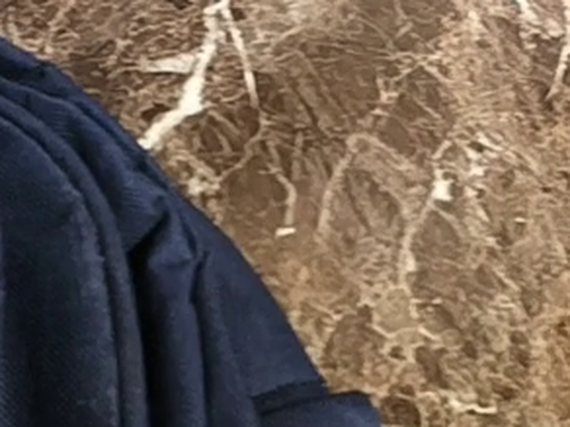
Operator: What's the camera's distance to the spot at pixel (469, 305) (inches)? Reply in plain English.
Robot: The spot at pixel (469, 305) appears at a camera distance of 7.7 in.
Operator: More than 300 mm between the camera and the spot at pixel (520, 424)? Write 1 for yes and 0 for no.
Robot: 0
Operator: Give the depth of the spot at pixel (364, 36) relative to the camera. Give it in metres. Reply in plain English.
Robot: Relative to the camera, the spot at pixel (364, 36) sits at a depth of 0.241 m.
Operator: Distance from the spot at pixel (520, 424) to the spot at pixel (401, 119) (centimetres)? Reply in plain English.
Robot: The vector from the spot at pixel (401, 119) to the spot at pixel (520, 424) has a length of 10.5 cm.
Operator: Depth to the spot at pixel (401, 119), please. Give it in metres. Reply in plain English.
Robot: Seen from the camera, the spot at pixel (401, 119) lies at a depth of 0.224 m.
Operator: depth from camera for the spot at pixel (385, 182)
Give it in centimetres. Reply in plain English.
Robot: The distance from the camera to the spot at pixel (385, 182) is 20.9 cm.
